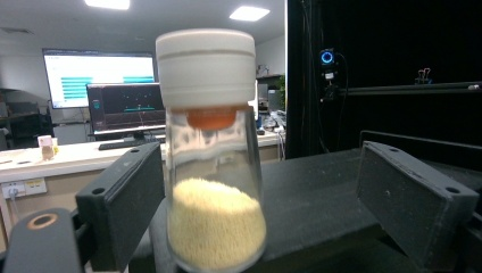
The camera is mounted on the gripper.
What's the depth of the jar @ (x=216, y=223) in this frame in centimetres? The camera is separated from the jar @ (x=216, y=223) by 13.2 cm.
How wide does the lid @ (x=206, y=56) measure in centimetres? In reality, the lid @ (x=206, y=56) is 5.1 cm wide.
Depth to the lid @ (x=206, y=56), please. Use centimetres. From where the picture was taken, the lid @ (x=206, y=56) is about 11.8 cm away.
